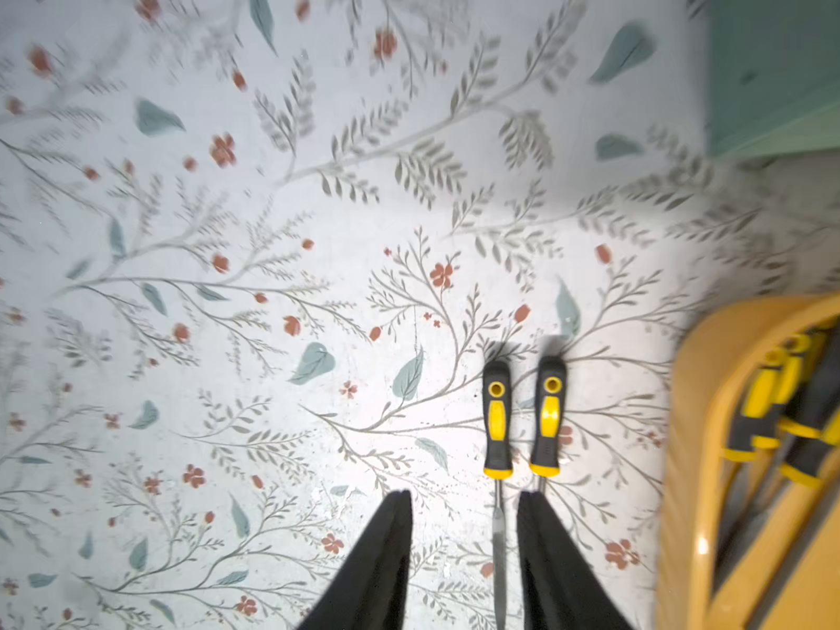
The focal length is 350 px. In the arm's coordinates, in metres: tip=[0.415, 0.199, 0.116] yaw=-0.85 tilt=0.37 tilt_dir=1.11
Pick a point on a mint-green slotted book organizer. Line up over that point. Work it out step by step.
Mint-green slotted book organizer: at (829, 73)
Where the gripper would land: (497, 387)
Offset right in the image ≈ 0.104 m
Offset up in the image ≈ 0.116 m
Image right, in the arm's axes = (cos(yaw), sin(yaw)) = (cos(-0.85), sin(-0.85)) = (0.660, -0.751)
Image up, in the arm's axes = (-sin(yaw), cos(yaw)) = (0.751, 0.660)
Move = offset right × image right + offset up × image up = 0.104 × (0.660, -0.751) + 0.116 × (0.751, 0.660) = (0.156, -0.002) m
New position = tip + move = (0.415, 0.199) + (0.156, -0.002) = (0.571, 0.197) m
Length of the move = √(0.156² + (-0.002)²) = 0.156 m
Lined up before the move (within 0.02 m)? 0.156 ≥ 0.02, so no
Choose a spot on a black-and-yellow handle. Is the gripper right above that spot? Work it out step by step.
Black-and-yellow handle: at (549, 403)
Where the gripper would land: (497, 387)
Offset right in the image ≈ 0.027 m
Offset up in the image ≈ -0.007 m
Image right, in the arm's axes = (cos(yaw), sin(yaw)) = (cos(-0.85), sin(-0.85)) = (0.660, -0.751)
Image up, in the arm's axes = (-sin(yaw), cos(yaw)) = (0.751, 0.660)
Move = offset right × image right + offset up × image up = 0.027 × (0.660, -0.751) + (-0.007) × (0.751, 0.660) = (0.013, -0.025) m
New position = tip + move = (0.415, 0.199) + (0.013, -0.025) = (0.428, 0.174) m
Length of the move = √(0.013² + (-0.025)²) = 0.028 m
Lined up (within 0.02 m)? 0.028 ≥ 0.02, so no
